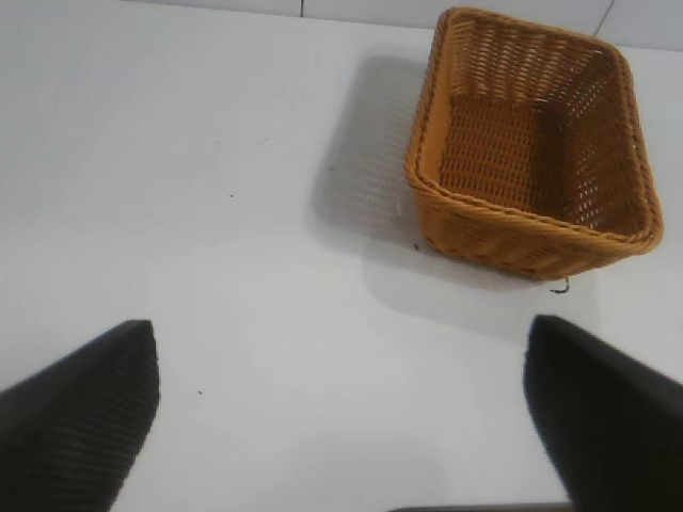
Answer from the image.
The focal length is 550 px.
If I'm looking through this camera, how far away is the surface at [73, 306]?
0.392 m
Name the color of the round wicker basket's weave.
Brown, but the basket is rectangular.
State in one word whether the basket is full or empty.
Empty
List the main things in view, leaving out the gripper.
A basket and a white surface
